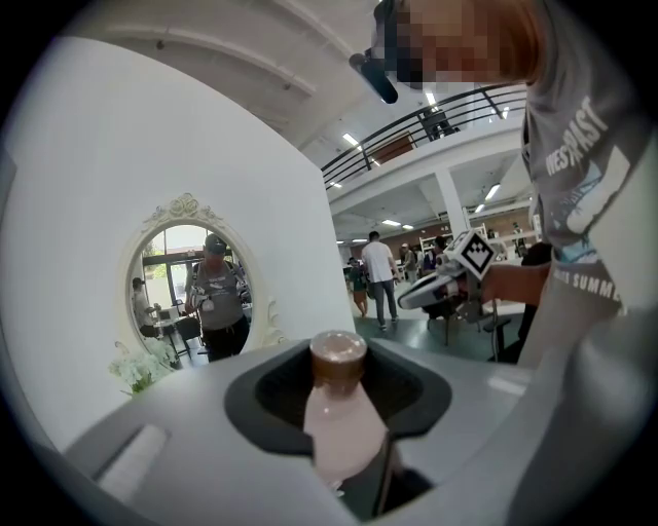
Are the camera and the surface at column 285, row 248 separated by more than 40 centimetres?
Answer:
Yes
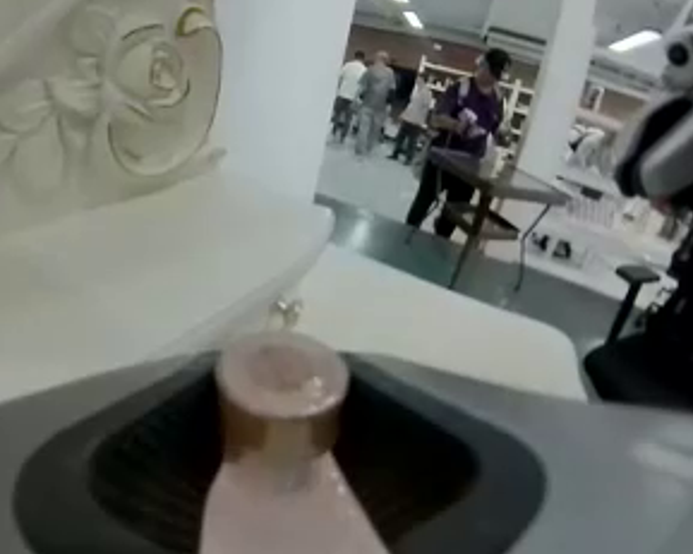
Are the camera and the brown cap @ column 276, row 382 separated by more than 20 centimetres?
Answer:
No
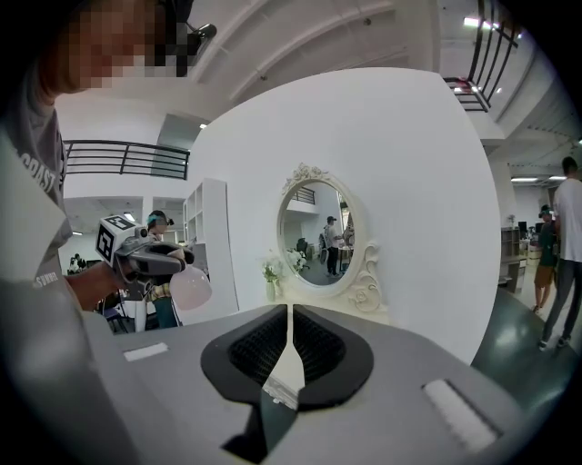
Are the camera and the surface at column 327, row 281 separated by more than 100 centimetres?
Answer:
No
